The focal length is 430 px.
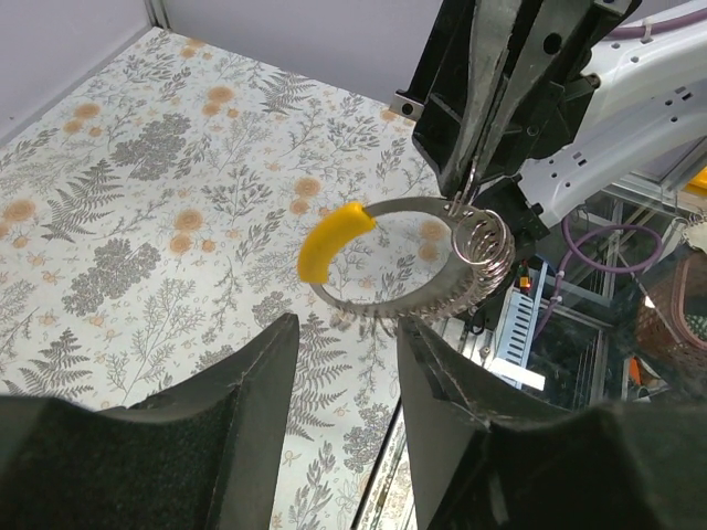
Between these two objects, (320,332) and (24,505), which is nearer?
(24,505)

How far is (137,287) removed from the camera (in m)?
0.557

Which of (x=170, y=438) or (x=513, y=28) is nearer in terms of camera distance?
(x=170, y=438)

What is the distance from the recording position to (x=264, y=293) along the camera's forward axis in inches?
22.35

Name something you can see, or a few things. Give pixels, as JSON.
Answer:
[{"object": "keyring", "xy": [370, 308]}, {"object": "chain", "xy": [486, 242]}, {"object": "yellow key", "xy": [334, 239]}]

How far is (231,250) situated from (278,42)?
1.543 feet

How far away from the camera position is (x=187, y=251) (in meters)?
0.591

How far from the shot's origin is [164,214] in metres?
0.619

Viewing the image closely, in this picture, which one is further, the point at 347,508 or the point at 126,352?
the point at 126,352

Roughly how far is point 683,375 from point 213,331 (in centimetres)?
79.9

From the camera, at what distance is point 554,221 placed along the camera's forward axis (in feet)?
1.588

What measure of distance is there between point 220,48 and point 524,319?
78.9 centimetres

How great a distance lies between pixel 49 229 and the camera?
1.941ft

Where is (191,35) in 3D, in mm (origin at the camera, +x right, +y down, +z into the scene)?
(-344, -492, 890)

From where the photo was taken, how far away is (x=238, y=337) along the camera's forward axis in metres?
0.534

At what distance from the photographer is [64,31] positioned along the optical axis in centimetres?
71.8

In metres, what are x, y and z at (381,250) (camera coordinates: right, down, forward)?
(0.036, -0.029, 0.617)

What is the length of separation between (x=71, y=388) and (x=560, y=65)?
561 millimetres
